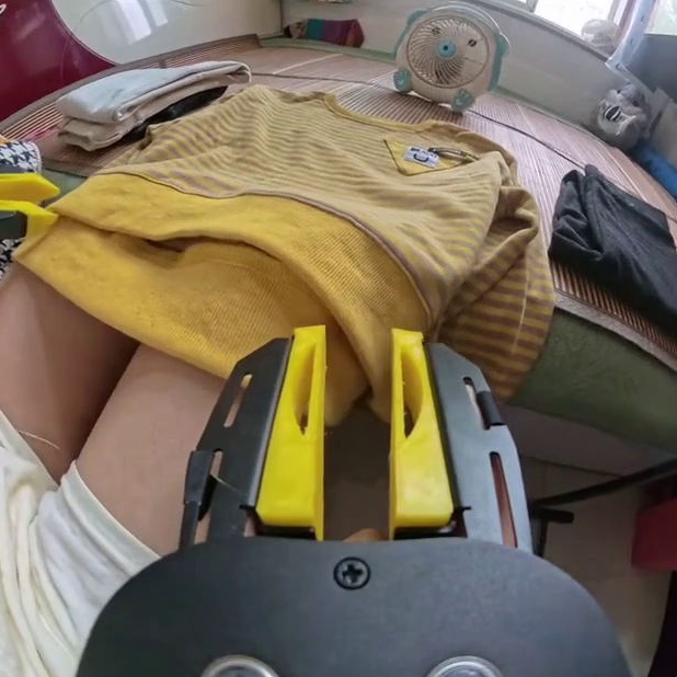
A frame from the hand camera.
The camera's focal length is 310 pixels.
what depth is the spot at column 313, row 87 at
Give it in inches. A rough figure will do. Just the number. 26
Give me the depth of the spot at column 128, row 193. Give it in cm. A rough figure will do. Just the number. 24
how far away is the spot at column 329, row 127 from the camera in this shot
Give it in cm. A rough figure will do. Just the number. 48
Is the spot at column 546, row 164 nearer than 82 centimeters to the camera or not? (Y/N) Y
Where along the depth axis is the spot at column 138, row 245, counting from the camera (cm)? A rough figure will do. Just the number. 22
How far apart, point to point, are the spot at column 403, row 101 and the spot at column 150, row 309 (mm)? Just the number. 819
